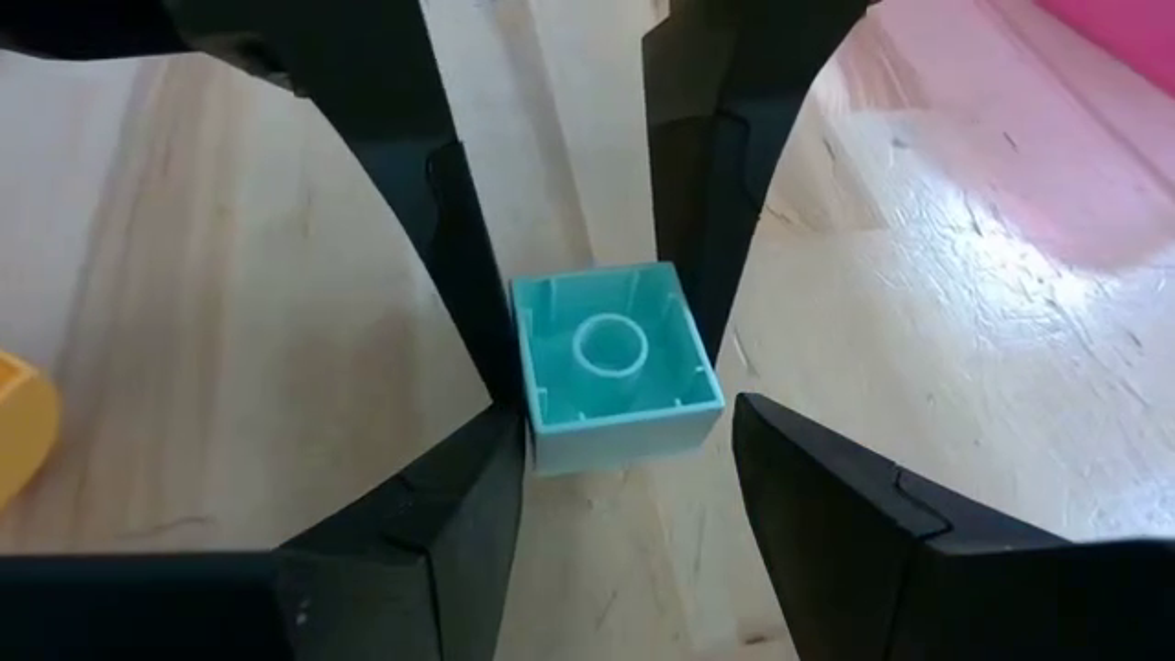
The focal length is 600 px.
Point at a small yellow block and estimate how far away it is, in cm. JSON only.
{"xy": [30, 403], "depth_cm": 10.6}
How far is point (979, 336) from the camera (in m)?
0.15
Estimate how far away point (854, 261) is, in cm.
16.3
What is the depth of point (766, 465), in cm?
9.1
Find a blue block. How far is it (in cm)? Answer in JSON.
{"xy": [626, 403], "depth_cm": 10.4}
